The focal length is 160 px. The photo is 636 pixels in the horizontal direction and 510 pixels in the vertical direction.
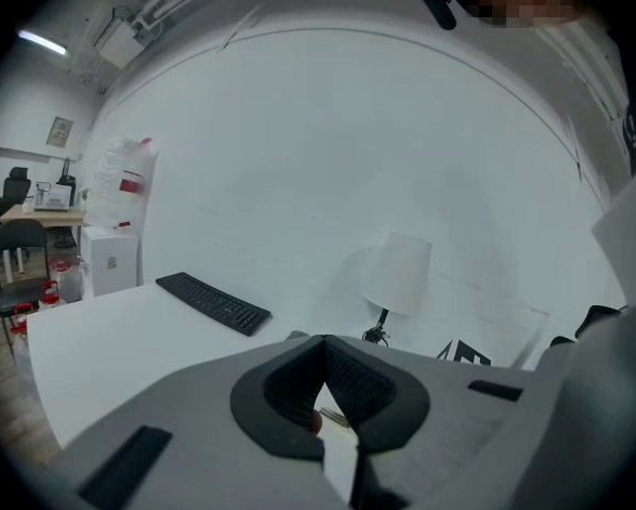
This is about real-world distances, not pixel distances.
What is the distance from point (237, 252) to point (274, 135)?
440 mm

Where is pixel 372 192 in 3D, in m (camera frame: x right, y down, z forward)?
(0.165, -0.192, 0.462)

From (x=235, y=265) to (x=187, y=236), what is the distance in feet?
0.933

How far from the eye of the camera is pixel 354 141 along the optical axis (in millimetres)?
454

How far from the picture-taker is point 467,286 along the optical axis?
0.432 metres

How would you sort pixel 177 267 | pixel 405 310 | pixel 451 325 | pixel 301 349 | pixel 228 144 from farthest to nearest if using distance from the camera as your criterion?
pixel 177 267 > pixel 228 144 > pixel 451 325 > pixel 405 310 > pixel 301 349

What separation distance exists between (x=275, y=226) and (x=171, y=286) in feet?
1.500

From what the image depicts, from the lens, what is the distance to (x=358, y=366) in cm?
6.9

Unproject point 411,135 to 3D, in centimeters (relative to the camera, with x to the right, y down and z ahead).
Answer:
(30.5, -39.4, 42.0)

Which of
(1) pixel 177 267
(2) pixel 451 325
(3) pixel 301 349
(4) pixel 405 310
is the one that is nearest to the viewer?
(3) pixel 301 349

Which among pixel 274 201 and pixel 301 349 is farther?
pixel 274 201

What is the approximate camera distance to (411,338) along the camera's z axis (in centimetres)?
47.9

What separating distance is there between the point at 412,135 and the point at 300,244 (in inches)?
20.54

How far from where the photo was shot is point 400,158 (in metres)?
0.436

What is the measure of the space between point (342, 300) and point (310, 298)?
0.103 metres

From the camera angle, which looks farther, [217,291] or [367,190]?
[217,291]

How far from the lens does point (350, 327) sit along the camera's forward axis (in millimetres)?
511

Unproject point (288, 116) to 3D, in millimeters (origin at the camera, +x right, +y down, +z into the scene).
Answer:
(-110, -500, 480)

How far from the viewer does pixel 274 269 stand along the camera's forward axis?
0.537 metres

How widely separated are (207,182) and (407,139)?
0.753 meters

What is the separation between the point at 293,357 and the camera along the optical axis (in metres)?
0.074

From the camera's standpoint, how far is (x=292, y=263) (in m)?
0.524

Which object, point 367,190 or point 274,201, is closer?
point 367,190
